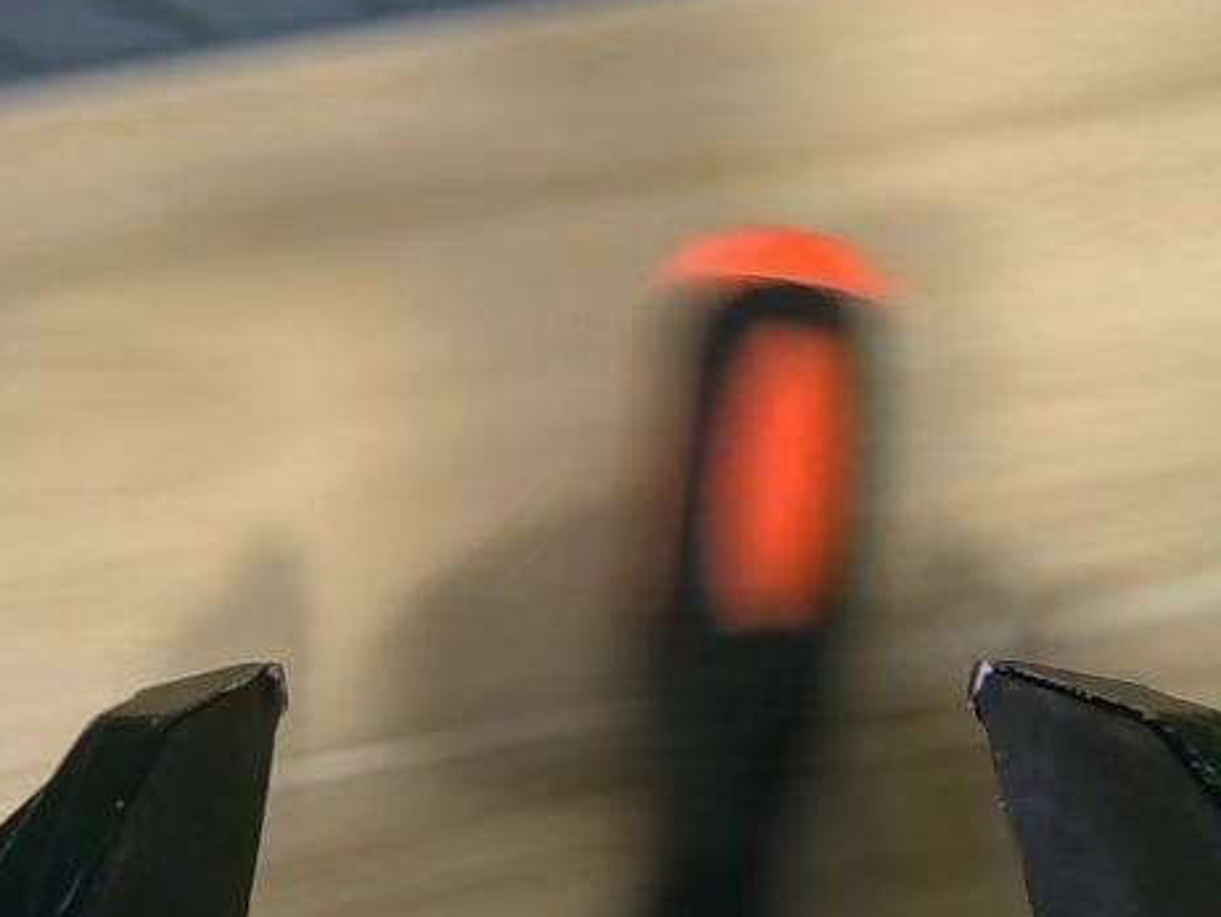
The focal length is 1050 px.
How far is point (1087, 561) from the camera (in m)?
0.13
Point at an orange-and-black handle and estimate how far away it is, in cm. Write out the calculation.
Position in the image: (767, 453)
Endpoints: (646, 636), (826, 649)
Size in pixels = √((826 − 646)² + (649 − 636)²) = 180 px
Physical size ≈ 1.9 cm
Distance from the camera = focal length × physical size ÷ size in pixels = 1050 × 1.9 ÷ 180 = 11.1 cm
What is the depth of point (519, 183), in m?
0.14
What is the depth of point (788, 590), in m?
0.11
